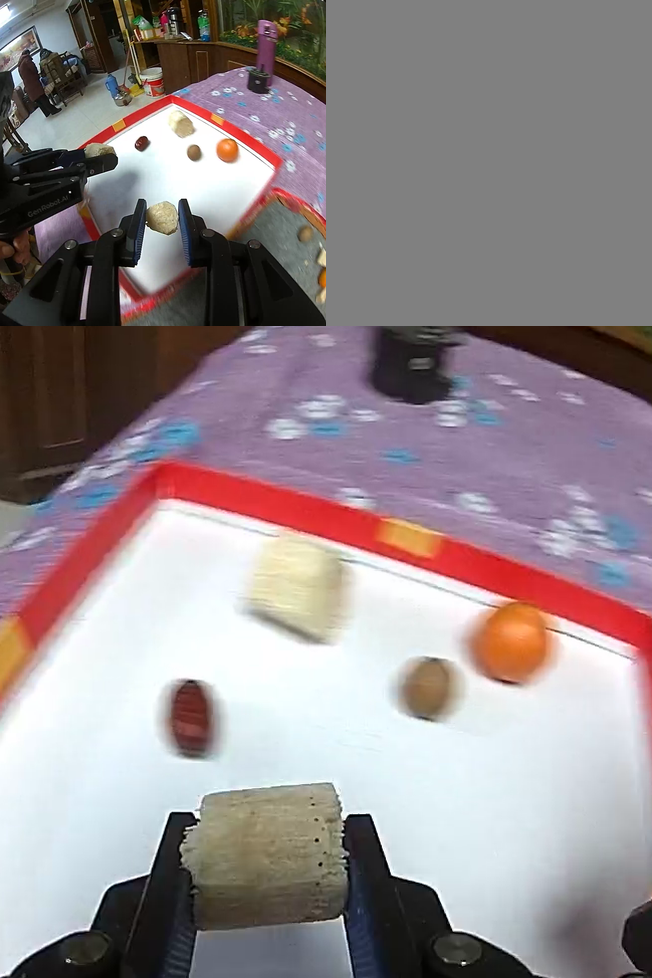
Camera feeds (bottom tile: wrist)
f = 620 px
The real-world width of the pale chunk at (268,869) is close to 2.7 centimeters.
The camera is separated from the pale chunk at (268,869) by 10.0 centimeters.
